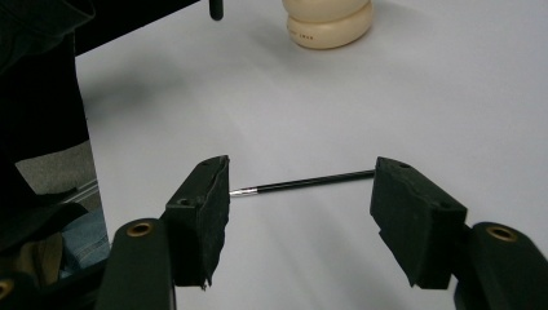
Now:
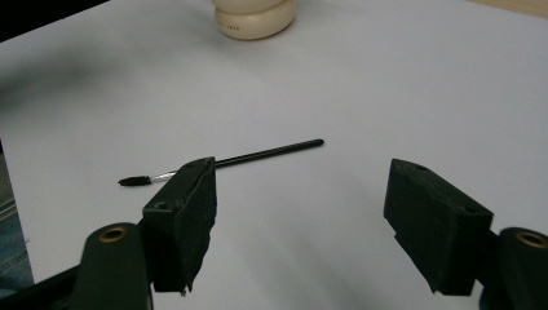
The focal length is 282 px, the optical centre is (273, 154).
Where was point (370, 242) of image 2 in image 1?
hidden
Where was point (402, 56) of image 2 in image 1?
[498, 72]
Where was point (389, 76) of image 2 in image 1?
[482, 96]
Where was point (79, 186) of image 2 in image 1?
[154, 189]
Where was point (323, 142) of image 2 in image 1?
hidden
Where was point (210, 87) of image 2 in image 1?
[279, 97]
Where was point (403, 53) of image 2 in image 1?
[500, 69]
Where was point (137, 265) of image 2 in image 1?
on the gripper
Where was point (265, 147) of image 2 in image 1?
[337, 167]
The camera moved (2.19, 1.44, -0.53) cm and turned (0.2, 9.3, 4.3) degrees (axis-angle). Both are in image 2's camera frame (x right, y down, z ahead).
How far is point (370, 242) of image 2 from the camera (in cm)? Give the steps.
Same point in image 1: hidden, so can't triangulate
Depth by eye ~ 17.6 cm
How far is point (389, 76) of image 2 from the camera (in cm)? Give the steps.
Same point in image 1: (482, 96)
Lens distortion: small
With the camera's turn undone = (482, 96) rotated by (-0.2, -9.3, -4.3) degrees = (414, 90)
Shift in x = 414 - 389 = 25 px
Pixels from centre = 414 - 273 = 141 px
Depth = (focal length * move right - pixels from centre * move ahead) / shift = (282 * 2.19 - 141 * (-0.53)) / 25 = (617.58 - (-74.73)) / 25 = 692.31 / 25 = 27.7 cm
